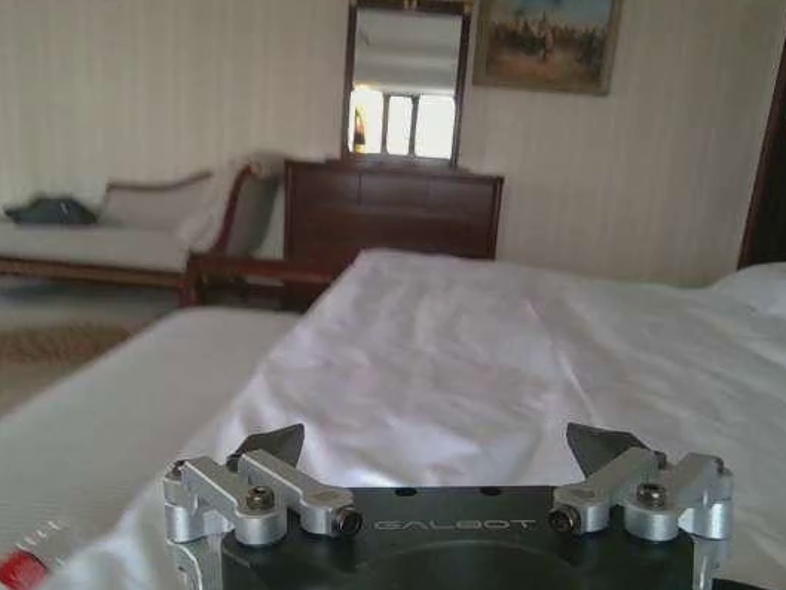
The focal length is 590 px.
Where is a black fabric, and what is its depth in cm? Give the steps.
Location: (43, 211)
Edge pixels: (5, 211), (91, 211)
Apparent size = 91 - 5 = 86 px
Physical size ≈ 46.8 cm
Depth = focal length * physical size / apparent size = 590 * 46.8 / 86 = 321.1 cm
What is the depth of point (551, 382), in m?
0.748
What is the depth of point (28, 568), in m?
0.495
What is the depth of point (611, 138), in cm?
344.3
